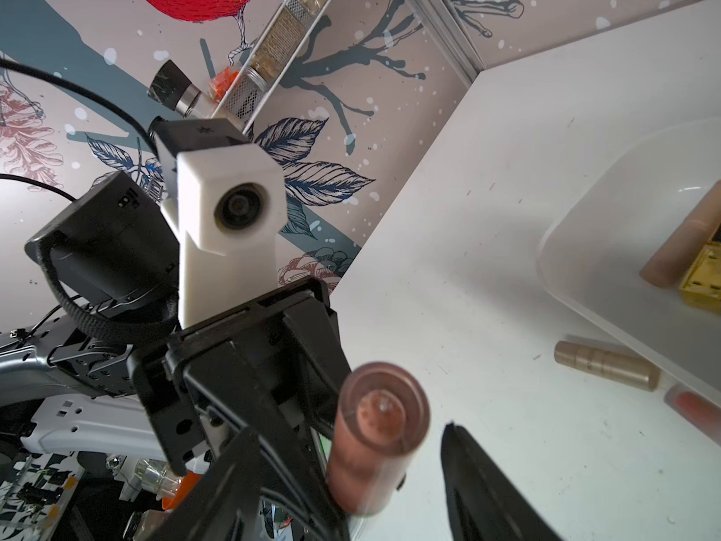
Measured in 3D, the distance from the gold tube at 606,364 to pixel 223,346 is twenty-eight centimetres.
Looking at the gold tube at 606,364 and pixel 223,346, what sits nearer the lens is pixel 223,346.
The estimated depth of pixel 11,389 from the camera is twenty-two centimetres.
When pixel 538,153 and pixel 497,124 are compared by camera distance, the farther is pixel 497,124.
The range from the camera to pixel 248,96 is forty-seven centimetres.
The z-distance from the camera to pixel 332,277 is seventy-four centimetres.
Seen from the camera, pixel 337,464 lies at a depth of eight centimetres.
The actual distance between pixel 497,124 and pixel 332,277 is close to forty-four centimetres.
